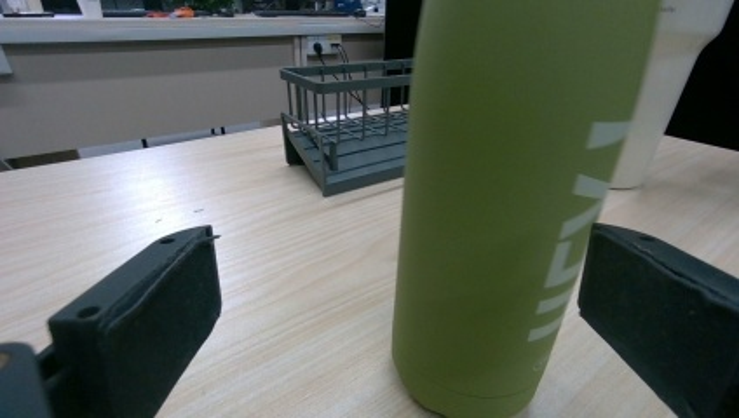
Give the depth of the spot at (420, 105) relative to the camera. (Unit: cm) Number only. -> 11.4
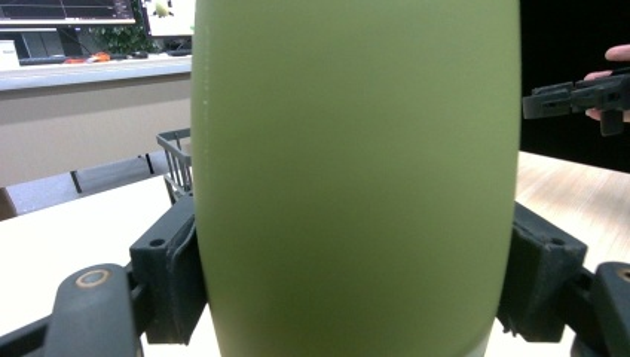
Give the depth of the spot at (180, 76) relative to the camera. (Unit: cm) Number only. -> 152.2
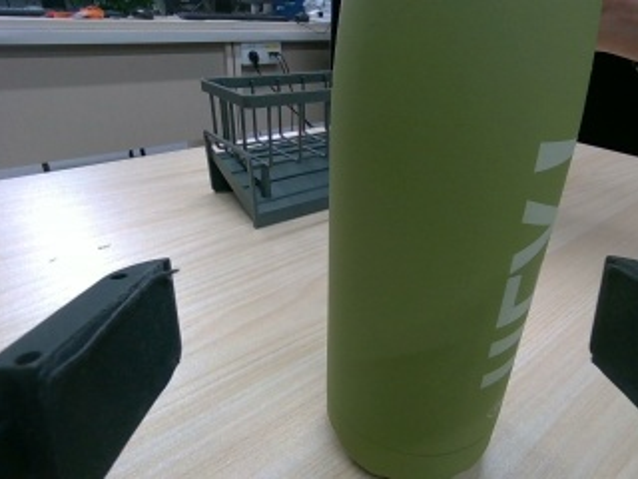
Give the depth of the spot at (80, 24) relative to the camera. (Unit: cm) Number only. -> 134.8
